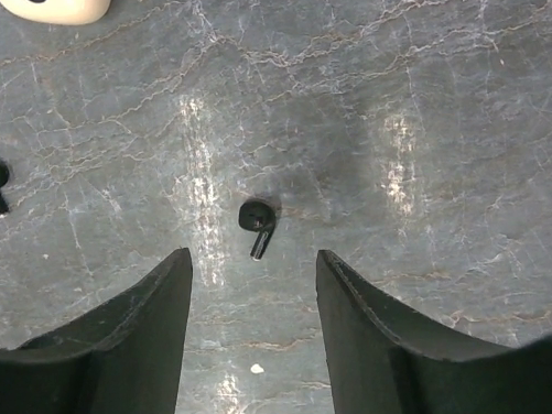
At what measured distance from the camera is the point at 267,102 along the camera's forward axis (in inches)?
7.81

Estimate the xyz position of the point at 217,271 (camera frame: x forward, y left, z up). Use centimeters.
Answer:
(22.8, 3.1, -3.4)

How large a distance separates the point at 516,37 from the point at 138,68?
0.544 feet

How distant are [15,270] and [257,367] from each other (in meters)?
0.15

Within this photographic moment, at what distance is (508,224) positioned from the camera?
0.659 ft

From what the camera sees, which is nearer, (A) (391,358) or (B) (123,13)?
(A) (391,358)

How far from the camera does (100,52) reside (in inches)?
7.91

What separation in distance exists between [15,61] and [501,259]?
256 mm

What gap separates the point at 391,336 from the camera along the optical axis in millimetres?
77

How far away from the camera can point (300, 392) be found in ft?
0.80

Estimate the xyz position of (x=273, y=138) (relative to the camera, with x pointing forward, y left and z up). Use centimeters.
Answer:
(20.3, 0.1, 3.2)

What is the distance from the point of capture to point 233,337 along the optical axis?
239mm

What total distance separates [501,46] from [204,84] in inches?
5.07

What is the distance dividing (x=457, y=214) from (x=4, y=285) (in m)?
0.26

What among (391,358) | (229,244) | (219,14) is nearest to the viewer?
(391,358)

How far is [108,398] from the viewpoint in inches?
2.59

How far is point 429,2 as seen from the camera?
0.18 metres

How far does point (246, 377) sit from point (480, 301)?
0.13 metres

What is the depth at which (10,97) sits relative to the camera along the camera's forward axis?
0.21 meters

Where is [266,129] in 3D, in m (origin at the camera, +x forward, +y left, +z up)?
(0.202, 0.005, 0.037)

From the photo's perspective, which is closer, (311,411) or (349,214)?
(349,214)

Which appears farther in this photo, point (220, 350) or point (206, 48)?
point (220, 350)

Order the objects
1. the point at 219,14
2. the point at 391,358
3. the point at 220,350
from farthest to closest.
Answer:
the point at 220,350, the point at 219,14, the point at 391,358
